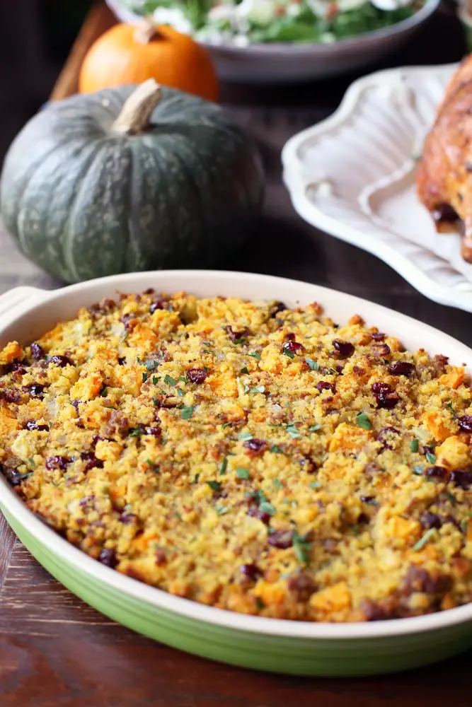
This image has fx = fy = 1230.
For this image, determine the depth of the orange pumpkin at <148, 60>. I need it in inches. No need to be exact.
The orange pumpkin at <148, 60> sits about 39 inches away.
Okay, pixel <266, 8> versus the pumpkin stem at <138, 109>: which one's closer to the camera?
That's the pumpkin stem at <138, 109>.
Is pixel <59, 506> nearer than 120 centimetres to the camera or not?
Yes.
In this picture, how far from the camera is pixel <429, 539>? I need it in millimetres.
Close to 645 millimetres.
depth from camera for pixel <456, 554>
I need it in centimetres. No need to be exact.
It's roughly 64 centimetres from the lens.
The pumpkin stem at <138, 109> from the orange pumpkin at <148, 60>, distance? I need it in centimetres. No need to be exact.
I get 15 centimetres.
